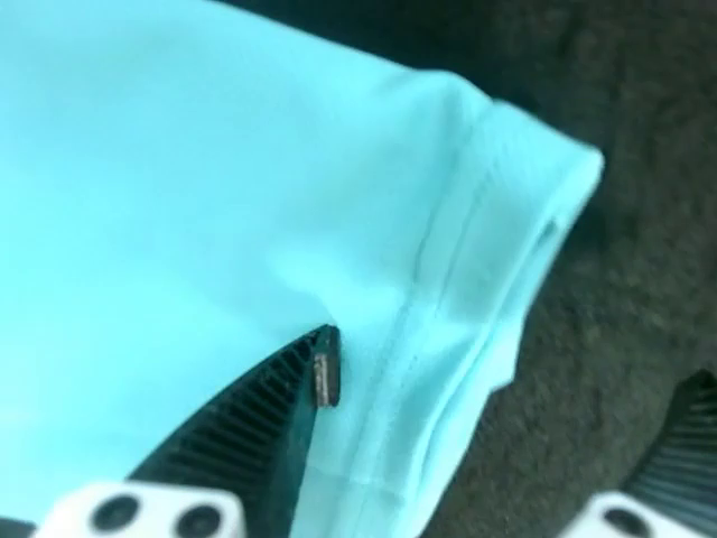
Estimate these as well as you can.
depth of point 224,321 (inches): 5
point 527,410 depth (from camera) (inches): 6
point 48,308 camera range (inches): 5
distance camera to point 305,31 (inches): 5
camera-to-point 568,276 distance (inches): 5
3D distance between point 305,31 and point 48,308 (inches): 4
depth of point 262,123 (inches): 5
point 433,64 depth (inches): 5
